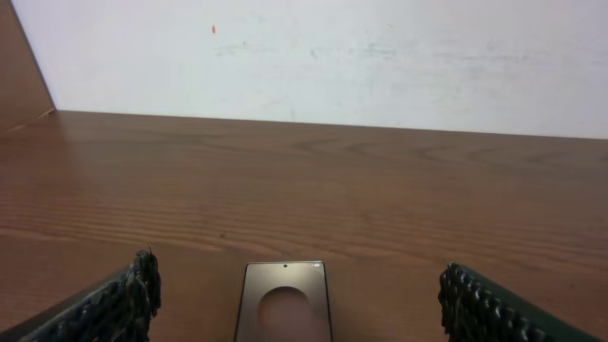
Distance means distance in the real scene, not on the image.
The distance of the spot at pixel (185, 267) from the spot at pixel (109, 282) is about 25 centimeters.
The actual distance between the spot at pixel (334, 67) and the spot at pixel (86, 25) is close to 45 centimeters.
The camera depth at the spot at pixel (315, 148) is 52 centimeters.
